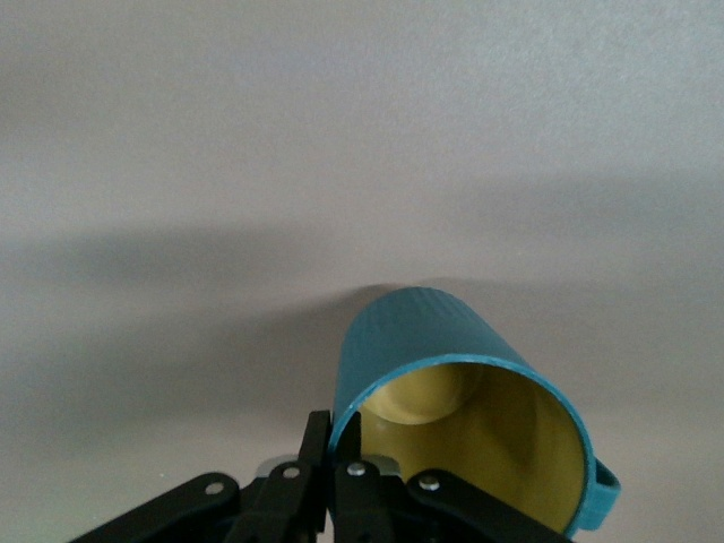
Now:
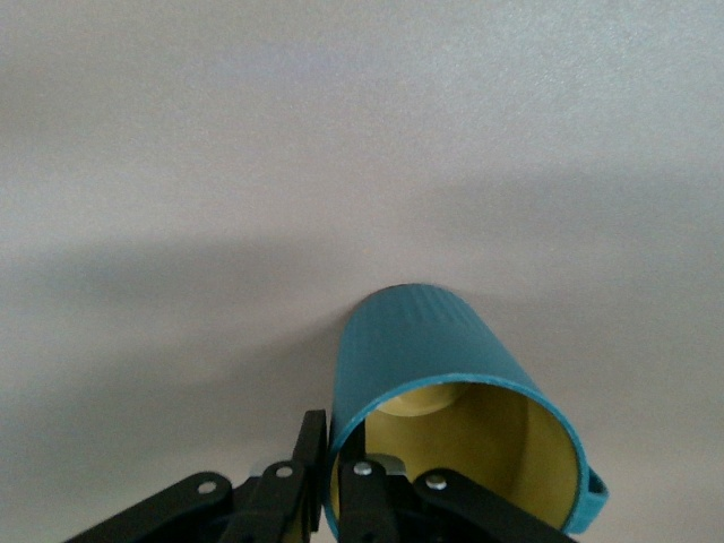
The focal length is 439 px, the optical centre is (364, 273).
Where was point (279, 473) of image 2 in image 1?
on the gripper
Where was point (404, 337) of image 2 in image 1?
[382, 322]
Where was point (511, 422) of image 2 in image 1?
[473, 398]
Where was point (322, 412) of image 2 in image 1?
on the gripper
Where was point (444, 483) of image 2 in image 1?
on the gripper
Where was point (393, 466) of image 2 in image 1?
on the gripper
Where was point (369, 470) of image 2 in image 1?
on the gripper
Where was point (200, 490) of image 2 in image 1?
on the gripper
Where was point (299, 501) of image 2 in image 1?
on the gripper
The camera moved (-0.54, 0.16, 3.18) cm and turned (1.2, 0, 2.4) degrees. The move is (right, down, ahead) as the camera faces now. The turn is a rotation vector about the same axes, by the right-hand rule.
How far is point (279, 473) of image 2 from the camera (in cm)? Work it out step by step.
Match in image 1: it moves with the camera, so can't triangulate
Depth by eye ≈ 11.5 cm
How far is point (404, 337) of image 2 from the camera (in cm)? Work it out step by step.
Match in image 1: (382, 322)
Lens distortion: small
Corrected for the turn = (382, 322) rotated by (-1.2, 0, -2.4) degrees = (384, 331)
Shift in x = 384 - 404 = -20 px
Pixels from centre = 384 - 364 = 20 px
Depth = (focal length × move right - pixels from centre × move ahead) / shift = (439 × (-0.54) - 20 × 3.18) / (-20) = (-237.06 - 63.6) / (-20) = -300.66 / (-20) = 15.0 cm
